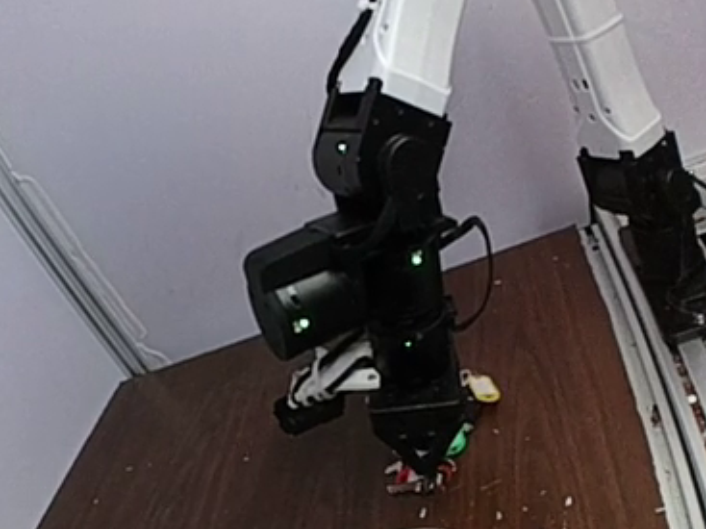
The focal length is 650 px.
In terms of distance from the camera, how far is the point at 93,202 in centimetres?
87.8

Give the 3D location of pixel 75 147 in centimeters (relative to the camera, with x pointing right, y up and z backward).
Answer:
(-38.1, 17.0, -83.5)

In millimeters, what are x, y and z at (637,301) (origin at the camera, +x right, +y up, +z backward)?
(270, -30, -574)

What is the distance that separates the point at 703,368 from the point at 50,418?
0.791m

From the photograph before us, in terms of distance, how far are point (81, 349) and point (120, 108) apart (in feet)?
1.221

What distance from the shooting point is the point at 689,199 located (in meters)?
0.509

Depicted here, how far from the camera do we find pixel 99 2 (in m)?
0.727

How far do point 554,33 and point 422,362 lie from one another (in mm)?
272

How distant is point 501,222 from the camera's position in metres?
0.775

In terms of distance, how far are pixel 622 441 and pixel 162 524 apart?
17.77 inches

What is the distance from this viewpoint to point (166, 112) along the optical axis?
31.45 inches

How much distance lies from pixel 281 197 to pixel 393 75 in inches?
19.15

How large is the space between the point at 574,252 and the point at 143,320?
64.8cm

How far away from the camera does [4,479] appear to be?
696 mm

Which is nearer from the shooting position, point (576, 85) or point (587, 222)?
point (576, 85)

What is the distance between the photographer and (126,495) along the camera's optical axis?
682 mm

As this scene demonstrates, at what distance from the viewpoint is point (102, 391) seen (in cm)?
92.4

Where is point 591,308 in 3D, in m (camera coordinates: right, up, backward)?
(0.232, -0.039, -0.600)

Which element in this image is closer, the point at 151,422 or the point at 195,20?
the point at 195,20

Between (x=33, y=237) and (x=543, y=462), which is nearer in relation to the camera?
(x=543, y=462)

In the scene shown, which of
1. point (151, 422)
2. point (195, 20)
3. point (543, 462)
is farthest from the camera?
point (151, 422)

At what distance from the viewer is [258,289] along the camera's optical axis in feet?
1.242

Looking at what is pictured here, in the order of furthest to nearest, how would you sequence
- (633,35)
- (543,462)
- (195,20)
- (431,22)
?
(195,20), (633,35), (543,462), (431,22)
